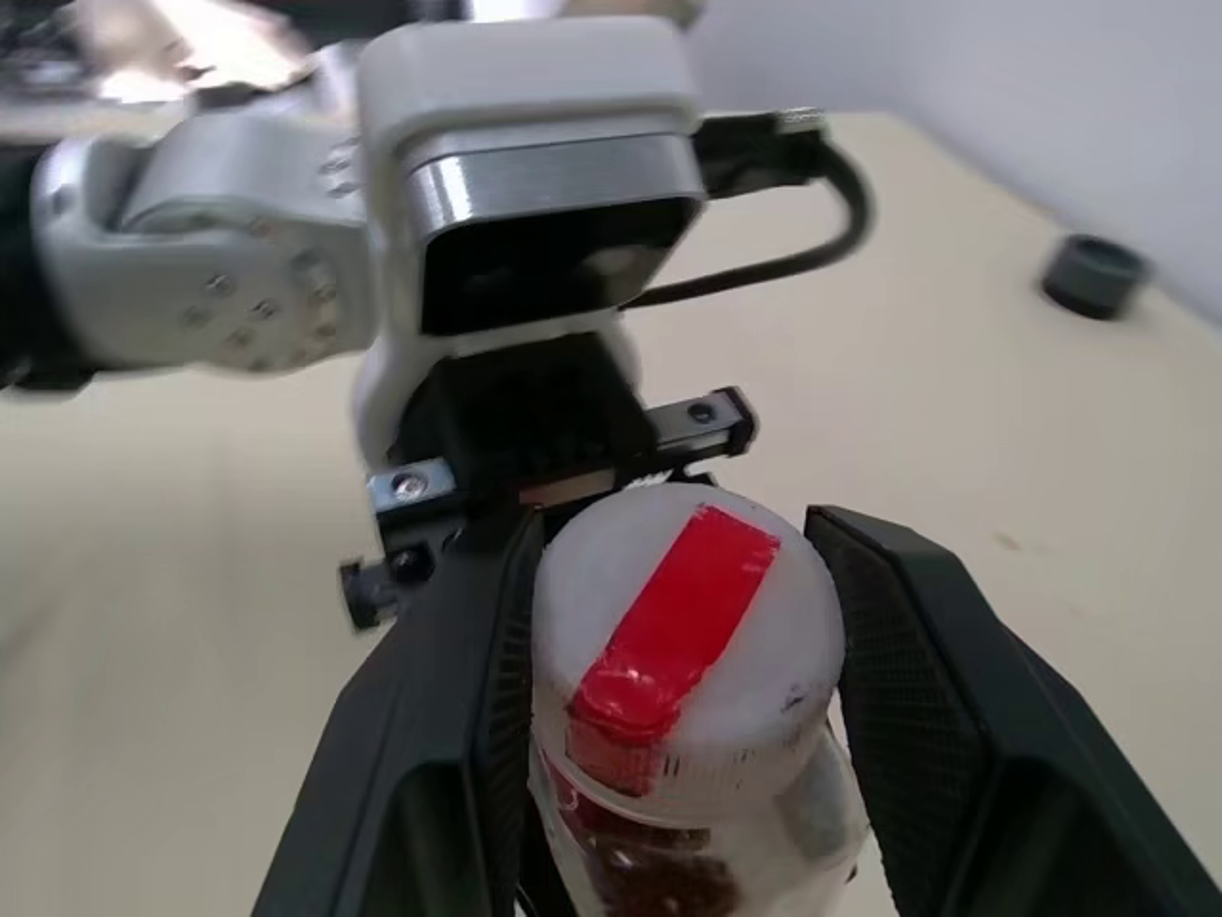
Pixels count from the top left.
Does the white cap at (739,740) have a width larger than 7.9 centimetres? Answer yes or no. no
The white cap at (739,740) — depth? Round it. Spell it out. eight centimetres
